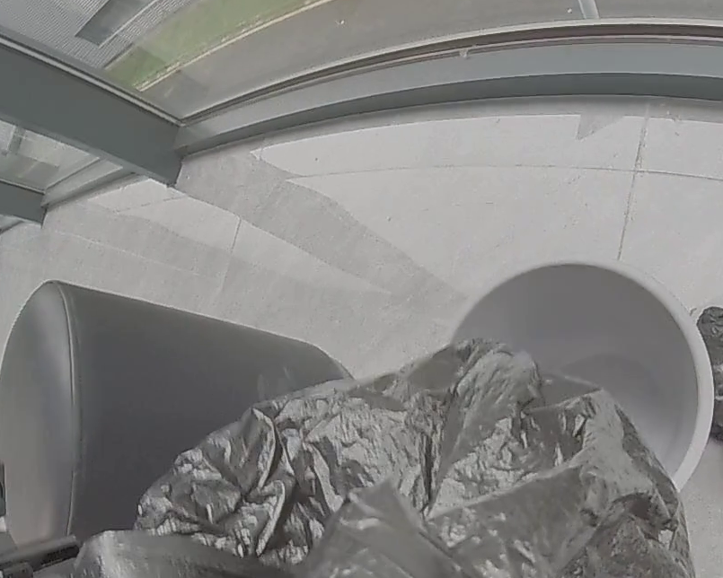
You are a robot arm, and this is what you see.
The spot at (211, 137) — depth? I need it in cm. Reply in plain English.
The spot at (211, 137) has a depth from the camera of 120.3 centimeters.
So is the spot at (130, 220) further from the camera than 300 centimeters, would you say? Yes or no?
no
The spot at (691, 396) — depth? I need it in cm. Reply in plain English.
The spot at (691, 396) is at a depth of 28.5 centimeters.
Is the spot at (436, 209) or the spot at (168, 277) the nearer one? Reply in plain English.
In this photo, of the spot at (436, 209) and the spot at (168, 277), the one closer to the camera is the spot at (436, 209).
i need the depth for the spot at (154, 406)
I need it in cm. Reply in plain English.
The image puts the spot at (154, 406) at a depth of 41.1 centimeters.
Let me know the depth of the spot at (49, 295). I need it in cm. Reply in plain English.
Looking through the camera, the spot at (49, 295) is about 43.4 centimeters away.
